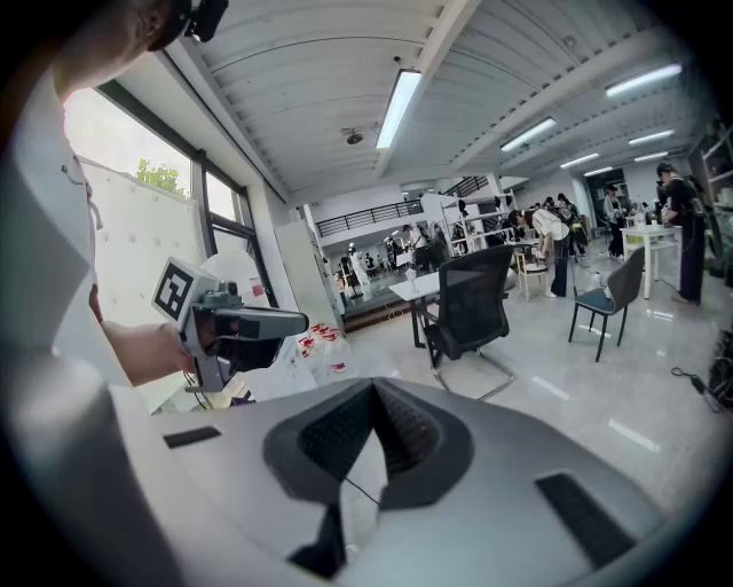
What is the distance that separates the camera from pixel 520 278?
7.139 feet

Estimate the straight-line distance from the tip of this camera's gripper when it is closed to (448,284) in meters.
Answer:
0.810

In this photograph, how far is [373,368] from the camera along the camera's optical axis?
1.715 meters

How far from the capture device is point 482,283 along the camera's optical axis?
863 millimetres

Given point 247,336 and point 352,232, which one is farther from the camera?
point 352,232

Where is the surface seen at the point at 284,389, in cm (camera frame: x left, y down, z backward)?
(47.5, 52.2, -78.9)

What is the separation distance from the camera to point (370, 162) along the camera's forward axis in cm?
277.2

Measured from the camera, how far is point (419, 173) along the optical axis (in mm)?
3370

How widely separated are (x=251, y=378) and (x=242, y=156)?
2129 mm

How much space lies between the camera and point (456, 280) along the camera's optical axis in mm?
815

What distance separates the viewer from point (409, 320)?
2.680 meters

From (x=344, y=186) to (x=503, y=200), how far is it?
3876mm

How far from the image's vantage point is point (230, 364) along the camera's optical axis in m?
0.159

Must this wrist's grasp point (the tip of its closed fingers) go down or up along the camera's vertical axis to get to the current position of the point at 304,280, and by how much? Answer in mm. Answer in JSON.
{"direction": "up", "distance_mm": 193}

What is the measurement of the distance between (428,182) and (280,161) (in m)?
4.104

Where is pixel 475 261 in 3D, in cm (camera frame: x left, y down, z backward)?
(-49.8, -14.3, -76.6)

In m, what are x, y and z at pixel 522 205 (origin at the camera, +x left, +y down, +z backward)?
(-4.558, -2.620, -3.976)

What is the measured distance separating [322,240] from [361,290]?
1745 millimetres

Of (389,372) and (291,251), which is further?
(291,251)

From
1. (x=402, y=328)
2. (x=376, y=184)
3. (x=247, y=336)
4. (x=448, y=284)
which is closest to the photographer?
(x=247, y=336)

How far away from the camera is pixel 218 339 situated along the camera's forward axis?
0.494 ft

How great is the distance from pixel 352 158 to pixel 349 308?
279.2 centimetres

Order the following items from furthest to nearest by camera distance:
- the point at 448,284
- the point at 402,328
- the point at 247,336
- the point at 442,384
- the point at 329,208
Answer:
the point at 329,208, the point at 402,328, the point at 442,384, the point at 448,284, the point at 247,336

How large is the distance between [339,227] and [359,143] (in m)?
2.473

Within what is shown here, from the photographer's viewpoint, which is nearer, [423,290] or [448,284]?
[448,284]

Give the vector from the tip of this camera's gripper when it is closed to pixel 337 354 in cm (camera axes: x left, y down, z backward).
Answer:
(33.5, 54.3, -144.0)

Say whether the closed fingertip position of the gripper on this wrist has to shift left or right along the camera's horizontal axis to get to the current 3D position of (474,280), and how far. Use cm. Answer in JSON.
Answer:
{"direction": "right", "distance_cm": 54.1}
